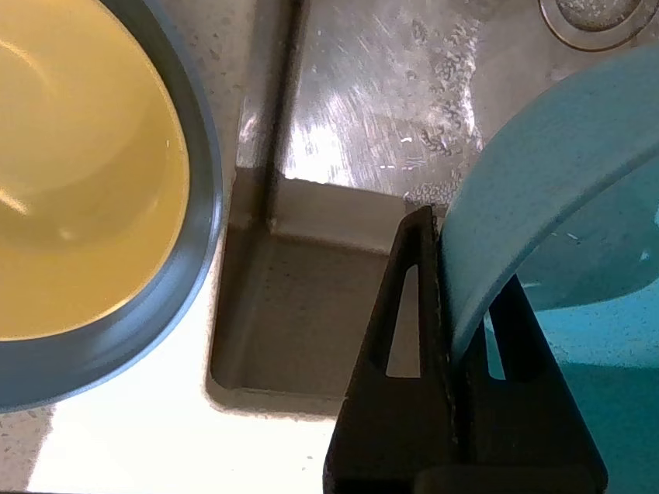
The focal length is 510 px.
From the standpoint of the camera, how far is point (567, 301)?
145 mm

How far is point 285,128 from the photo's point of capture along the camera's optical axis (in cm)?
41.6

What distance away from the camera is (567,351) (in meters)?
0.146

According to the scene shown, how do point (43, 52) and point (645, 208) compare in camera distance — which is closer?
point (645, 208)

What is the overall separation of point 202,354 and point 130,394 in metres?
0.039

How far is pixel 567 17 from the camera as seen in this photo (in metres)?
0.394

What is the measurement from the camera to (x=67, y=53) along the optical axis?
0.174 metres

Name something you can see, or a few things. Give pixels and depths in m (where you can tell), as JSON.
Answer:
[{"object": "periwinkle plate", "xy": [194, 195]}, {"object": "yellow bowl", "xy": [25, 150], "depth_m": 0.191}]

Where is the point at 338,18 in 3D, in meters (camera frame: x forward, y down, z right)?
(0.386, -0.175, 0.007)

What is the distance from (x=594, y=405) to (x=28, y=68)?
208mm

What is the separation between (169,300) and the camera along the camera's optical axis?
0.661ft

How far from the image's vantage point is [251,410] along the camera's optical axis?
0.846 feet

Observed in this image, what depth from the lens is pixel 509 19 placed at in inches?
15.42

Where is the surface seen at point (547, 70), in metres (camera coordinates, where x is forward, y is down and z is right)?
(0.409, -0.150, 0.186)

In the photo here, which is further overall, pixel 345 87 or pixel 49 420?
pixel 345 87

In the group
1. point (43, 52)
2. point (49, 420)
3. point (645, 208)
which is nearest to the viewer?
point (645, 208)

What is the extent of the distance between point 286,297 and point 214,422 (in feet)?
0.369
